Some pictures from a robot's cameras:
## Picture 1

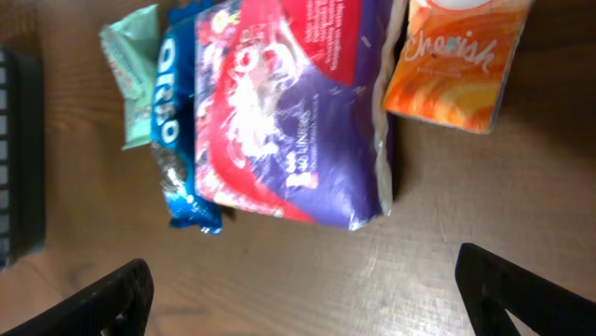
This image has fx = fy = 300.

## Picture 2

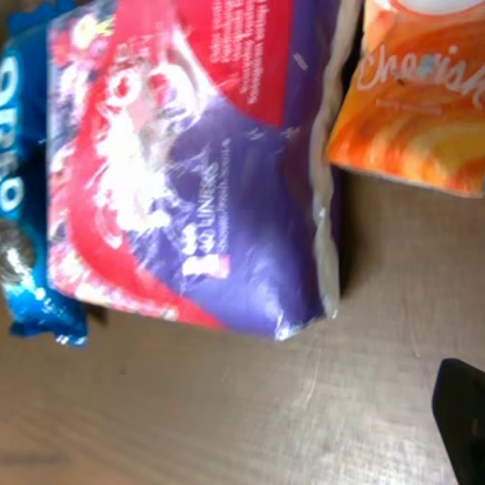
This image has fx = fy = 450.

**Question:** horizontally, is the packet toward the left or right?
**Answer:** right

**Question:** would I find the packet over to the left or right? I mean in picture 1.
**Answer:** right

